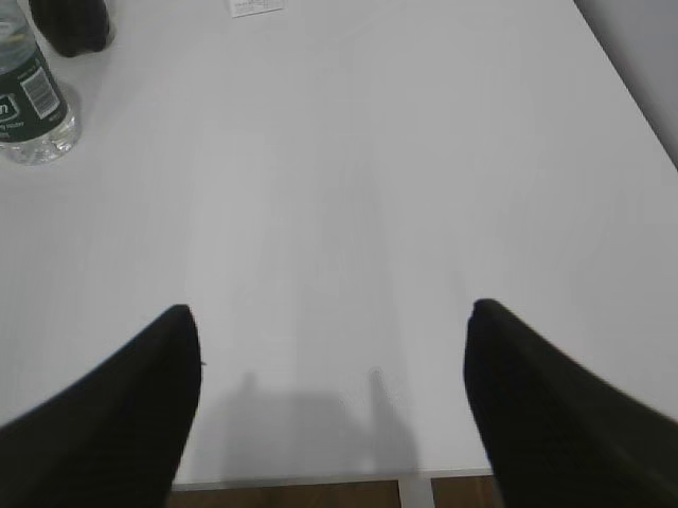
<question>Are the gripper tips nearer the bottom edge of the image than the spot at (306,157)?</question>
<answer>yes</answer>
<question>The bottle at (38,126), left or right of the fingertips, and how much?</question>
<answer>left: 19.6 cm</answer>
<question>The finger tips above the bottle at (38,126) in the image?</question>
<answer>no</answer>
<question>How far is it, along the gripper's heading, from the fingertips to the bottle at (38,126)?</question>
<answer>25.9 cm</answer>
